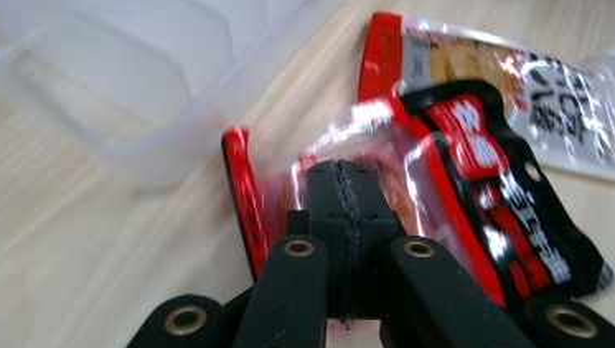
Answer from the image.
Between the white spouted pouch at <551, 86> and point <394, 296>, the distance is 193mm.
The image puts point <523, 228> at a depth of 151mm.
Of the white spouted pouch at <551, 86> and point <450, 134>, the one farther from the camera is the white spouted pouch at <551, 86>.
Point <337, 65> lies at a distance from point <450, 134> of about 85mm.
